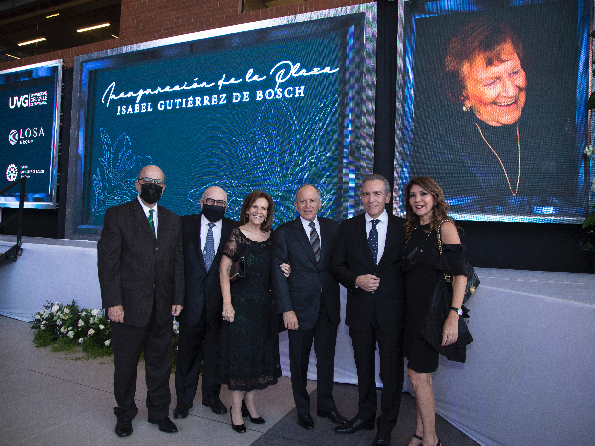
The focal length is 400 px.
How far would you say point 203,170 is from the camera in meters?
5.24

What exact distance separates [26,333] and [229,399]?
3.16 m

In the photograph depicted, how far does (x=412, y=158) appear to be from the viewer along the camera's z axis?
13.6ft

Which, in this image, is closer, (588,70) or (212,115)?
(588,70)

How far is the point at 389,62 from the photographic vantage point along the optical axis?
14.5 feet

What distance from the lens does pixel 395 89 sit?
440 cm

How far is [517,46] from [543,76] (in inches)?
15.1

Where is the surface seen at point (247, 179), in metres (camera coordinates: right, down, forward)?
(-0.63, -0.55, 4.97)

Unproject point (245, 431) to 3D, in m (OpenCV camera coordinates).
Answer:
(-0.33, 1.34, 2.56)

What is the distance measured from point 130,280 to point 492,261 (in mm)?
3396

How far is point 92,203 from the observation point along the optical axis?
597cm

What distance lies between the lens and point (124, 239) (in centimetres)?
245

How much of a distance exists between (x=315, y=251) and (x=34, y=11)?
848cm

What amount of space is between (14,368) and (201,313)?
7.09ft

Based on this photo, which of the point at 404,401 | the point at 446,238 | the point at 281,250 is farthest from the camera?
the point at 404,401

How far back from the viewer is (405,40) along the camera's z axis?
166 inches

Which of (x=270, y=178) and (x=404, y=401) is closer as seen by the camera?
(x=404, y=401)

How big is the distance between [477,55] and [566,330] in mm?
2980

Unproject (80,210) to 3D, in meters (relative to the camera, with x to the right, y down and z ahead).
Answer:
(-3.32, -0.19, 6.03)

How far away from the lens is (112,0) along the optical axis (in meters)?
6.69

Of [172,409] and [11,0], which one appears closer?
[172,409]

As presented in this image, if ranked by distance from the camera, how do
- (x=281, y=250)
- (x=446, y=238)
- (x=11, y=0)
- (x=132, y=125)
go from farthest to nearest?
(x=11, y=0) > (x=132, y=125) > (x=281, y=250) > (x=446, y=238)

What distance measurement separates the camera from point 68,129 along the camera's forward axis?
648cm
